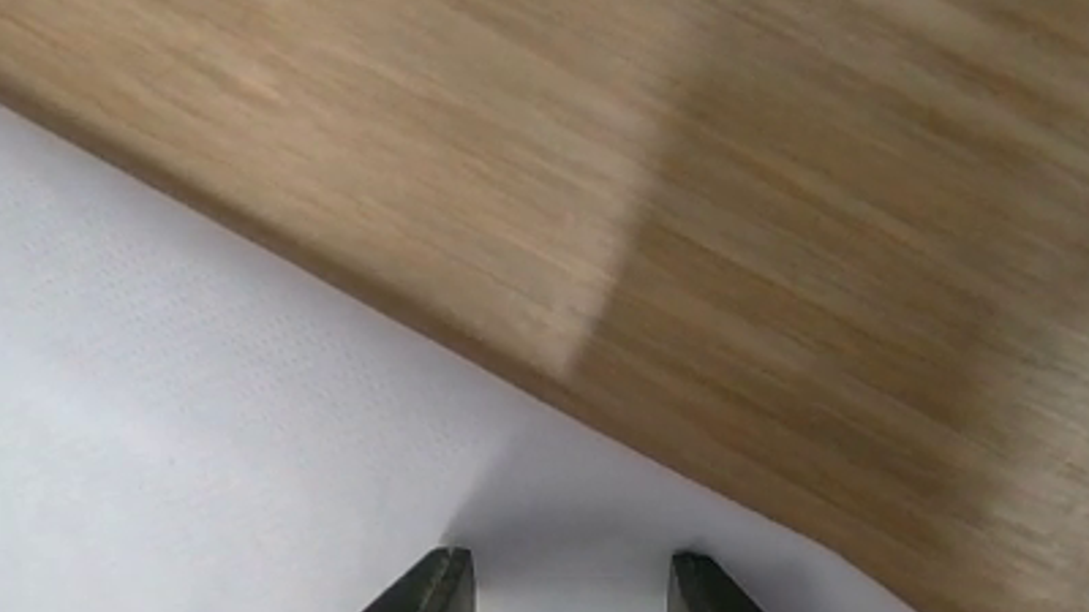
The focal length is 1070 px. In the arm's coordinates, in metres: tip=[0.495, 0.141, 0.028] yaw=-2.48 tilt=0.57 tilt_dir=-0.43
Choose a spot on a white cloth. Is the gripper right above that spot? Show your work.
White cloth: pixel (63, 461)
Going straight down, the gripper lands at: (573, 559)
Gap right in the image ≈ -0.086 m
Gap up in the image ≈ 0.006 m
Image right, in the arm's axes = (cos(yaw), sin(yaw)) = (cos(-2.48), sin(-2.48)) = (-0.789, -0.614)
Image up, in the arm's axes = (-sin(yaw), cos(yaw)) = (0.614, -0.789)
Move = gap right · image right + gap up · image up = -0.086 · (-0.789, -0.614) + 0.006 · (0.614, -0.789) = (0.072, 0.048) m
Target = tip + move = (0.495, 0.141) + (0.072, 0.048) = (0.567, 0.189) m
Distance to move = √(0.072² + 0.048²) = 0.087 m
Lined up (within 0.02 m)? 0.087 ≥ 0.02, so no
